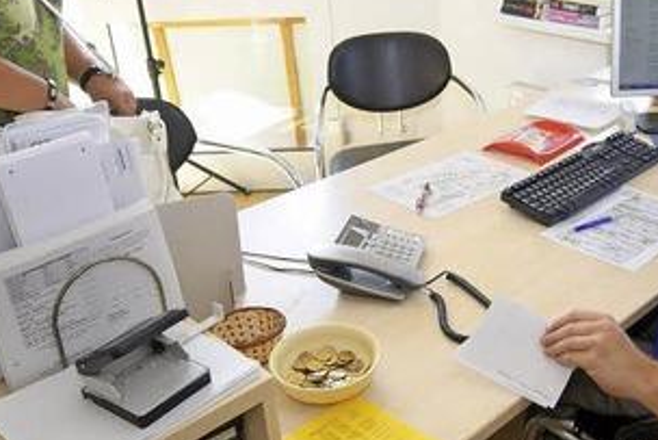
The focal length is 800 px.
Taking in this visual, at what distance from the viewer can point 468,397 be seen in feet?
3.72

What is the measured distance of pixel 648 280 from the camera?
1.38 meters

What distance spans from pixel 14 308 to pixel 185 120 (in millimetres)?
1778

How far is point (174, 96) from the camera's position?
143 inches

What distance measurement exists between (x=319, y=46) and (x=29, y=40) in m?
1.72

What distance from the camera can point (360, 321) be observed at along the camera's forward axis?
4.37 feet

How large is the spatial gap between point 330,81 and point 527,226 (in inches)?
48.2

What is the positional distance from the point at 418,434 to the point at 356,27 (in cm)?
241

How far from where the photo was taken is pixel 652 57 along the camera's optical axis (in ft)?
6.32

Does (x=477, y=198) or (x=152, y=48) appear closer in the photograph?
(x=477, y=198)

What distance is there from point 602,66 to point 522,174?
1.12m

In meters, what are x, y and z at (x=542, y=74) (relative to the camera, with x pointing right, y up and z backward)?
(0.81, 0.55, -2.94)

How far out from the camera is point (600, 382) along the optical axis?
115cm

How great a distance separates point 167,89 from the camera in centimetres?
361

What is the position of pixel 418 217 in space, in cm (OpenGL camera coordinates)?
(19, 1, -165)

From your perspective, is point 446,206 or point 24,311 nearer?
point 24,311

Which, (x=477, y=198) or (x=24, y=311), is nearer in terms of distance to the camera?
(x=24, y=311)

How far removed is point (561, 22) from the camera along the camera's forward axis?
2.76 meters

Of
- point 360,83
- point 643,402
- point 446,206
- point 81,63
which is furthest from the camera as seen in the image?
point 360,83

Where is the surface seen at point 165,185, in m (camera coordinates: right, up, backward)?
(-0.26, 0.06, -1.30)

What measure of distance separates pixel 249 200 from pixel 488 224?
6.79ft

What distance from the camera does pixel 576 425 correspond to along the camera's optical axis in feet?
4.72

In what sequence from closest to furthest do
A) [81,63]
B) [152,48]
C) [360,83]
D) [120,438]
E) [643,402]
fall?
[120,438], [643,402], [81,63], [360,83], [152,48]
